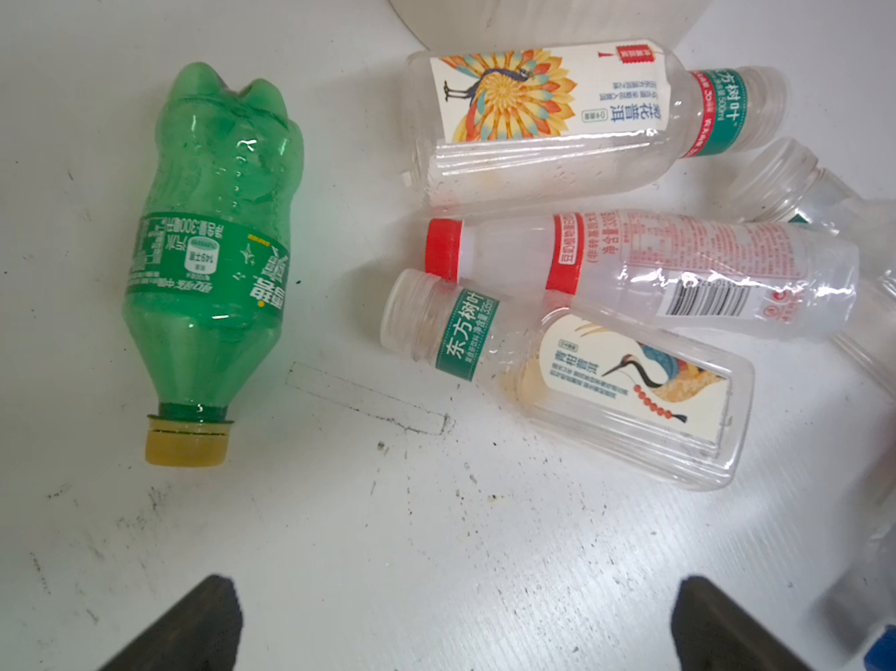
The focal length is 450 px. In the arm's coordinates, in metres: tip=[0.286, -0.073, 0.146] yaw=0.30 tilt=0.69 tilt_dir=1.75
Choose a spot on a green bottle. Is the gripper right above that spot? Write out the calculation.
Green bottle: at (212, 244)
Where the gripper would land: (426, 519)
Gap right in the image ≈ -0.088 m
Gap up in the image ≈ 0.107 m
Image right, in the arm's axes = (cos(yaw), sin(yaw)) = (cos(0.30), sin(0.30)) = (0.955, 0.296)
Image up, in the arm's axes = (-sin(yaw), cos(yaw)) = (-0.296, 0.955)
Move = gap right × image right + gap up × image up = -0.088 × (0.955, 0.296) + 0.107 × (-0.296, 0.955) = (-0.116, 0.076) m
Target = tip + move = (0.286, -0.073) + (-0.116, 0.076) = (0.170, 0.003) m
Length of the move = √((-0.116)² + 0.076²) = 0.139 m
Lined up (within 0.02 m)? 0.139 ≥ 0.02, so no
